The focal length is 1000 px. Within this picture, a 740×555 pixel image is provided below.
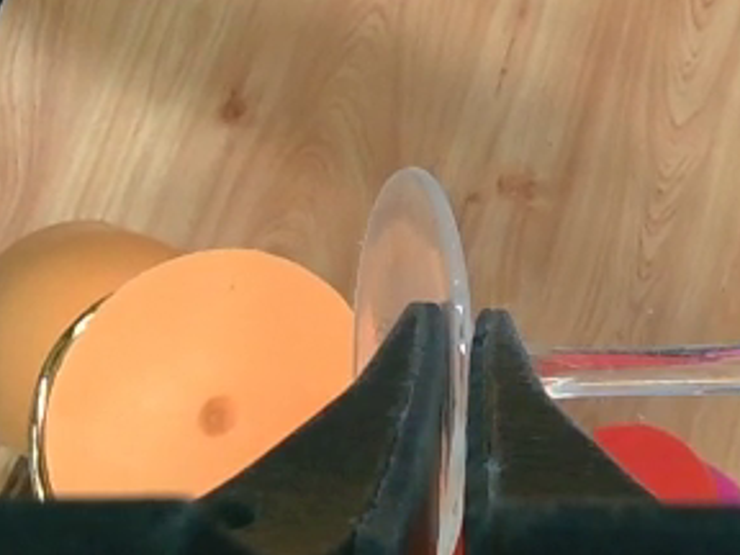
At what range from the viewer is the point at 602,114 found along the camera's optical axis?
0.592m

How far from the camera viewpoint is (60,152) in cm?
48.9

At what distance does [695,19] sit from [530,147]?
15.2cm

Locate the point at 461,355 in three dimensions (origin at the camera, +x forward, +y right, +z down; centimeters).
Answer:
(13.5, 1.3, 1.0)

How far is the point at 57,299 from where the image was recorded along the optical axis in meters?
0.317

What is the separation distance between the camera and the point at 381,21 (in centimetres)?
54.3

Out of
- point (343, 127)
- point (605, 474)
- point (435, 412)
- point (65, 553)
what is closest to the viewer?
point (65, 553)

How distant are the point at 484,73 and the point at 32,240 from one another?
29.4cm

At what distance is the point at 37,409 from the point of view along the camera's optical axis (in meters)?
0.217

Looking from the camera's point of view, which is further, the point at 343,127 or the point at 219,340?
the point at 343,127

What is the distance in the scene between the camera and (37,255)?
1.124 ft

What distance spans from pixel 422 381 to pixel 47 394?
0.413 feet

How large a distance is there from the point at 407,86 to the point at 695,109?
0.655 feet

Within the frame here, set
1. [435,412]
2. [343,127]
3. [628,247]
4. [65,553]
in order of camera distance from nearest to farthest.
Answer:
1. [65,553]
2. [435,412]
3. [343,127]
4. [628,247]

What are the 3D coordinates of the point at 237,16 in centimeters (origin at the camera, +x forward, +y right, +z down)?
(51.6, -6.6, -13.4)

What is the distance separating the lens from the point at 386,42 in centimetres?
54.4

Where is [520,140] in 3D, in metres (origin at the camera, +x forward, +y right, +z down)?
(0.574, 0.088, -0.080)

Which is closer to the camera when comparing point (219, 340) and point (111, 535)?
point (111, 535)

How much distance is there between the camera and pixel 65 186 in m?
0.490

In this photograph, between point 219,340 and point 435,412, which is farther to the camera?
point 219,340

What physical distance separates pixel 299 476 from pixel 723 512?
0.056m

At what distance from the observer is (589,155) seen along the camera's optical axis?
1.936 ft

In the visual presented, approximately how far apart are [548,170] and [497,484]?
51.2cm
